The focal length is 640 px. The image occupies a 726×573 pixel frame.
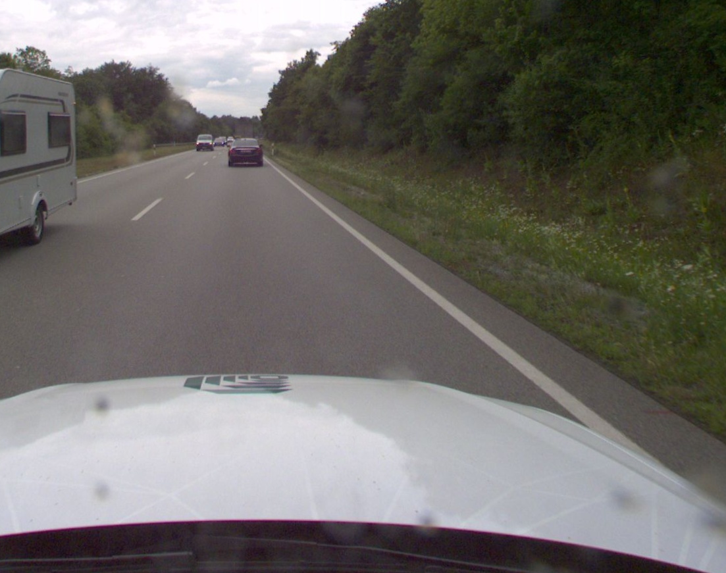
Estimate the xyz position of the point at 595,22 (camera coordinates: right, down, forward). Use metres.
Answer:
(5.79, -6.54, 16.55)

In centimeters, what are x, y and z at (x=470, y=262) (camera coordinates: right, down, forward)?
(121, -32, 805)

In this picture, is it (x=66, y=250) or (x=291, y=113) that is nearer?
(x=66, y=250)

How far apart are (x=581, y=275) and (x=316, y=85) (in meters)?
46.1

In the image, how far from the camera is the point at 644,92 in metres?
13.7

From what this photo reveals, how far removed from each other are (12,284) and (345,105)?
31932 millimetres

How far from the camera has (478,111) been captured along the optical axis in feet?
62.6

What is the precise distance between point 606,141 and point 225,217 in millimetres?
7742

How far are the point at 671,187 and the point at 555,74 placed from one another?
3.94m

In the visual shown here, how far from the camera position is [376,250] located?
8785 mm

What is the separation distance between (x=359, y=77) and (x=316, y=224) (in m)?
25.0

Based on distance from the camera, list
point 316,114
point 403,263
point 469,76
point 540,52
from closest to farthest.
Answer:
1. point 403,263
2. point 540,52
3. point 469,76
4. point 316,114

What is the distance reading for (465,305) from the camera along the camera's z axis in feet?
20.3

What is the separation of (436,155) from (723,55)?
33.6ft

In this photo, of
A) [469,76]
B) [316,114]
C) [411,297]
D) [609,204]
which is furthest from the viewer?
[316,114]

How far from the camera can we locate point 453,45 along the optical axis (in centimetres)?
2138

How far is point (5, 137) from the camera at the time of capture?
7.97 metres

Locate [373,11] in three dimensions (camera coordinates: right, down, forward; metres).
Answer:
(0.76, -15.10, 34.69)

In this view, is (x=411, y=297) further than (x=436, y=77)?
No

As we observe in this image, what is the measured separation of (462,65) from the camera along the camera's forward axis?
19.1m

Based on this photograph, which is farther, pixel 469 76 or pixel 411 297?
pixel 469 76

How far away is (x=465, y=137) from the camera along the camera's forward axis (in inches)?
827

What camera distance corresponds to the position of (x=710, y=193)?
1122 centimetres
